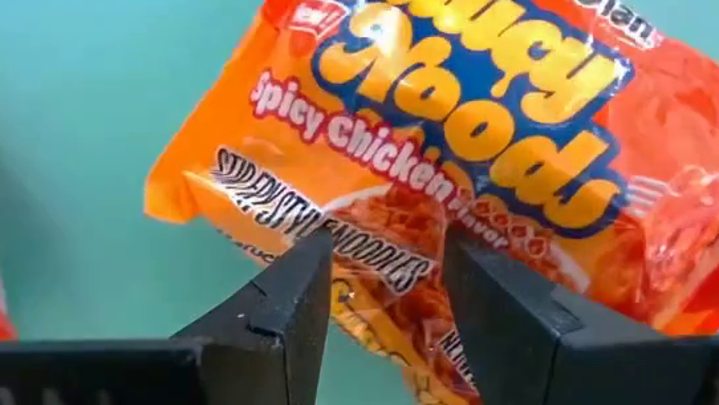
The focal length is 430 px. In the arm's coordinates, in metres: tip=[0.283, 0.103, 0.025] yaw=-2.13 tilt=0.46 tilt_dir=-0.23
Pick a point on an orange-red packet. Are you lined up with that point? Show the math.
Orange-red packet: pixel (466, 156)
Where the gripper would land: (398, 254)
Error right in the image ≈ 0.015 m
Error up in the image ≈ 0.023 m
Image right, in the arm's axes = (cos(yaw), sin(yaw)) = (cos(-2.13), sin(-2.13)) = (-0.531, -0.848)
Image up, in the arm's axes = (-sin(yaw), cos(yaw)) = (0.848, -0.531)
Move = error right · image right + error up · image up = 0.015 · (-0.531, -0.848) + 0.023 · (0.848, -0.531) = (0.012, -0.025) m
Target = tip + move = (0.283, 0.103) + (0.012, -0.025) = (0.295, 0.078) m
Length of the move = √(0.012² + (-0.025)²) = 0.028 m
Lined up (within 0.02 m)? 0.028 ≥ 0.02, so no
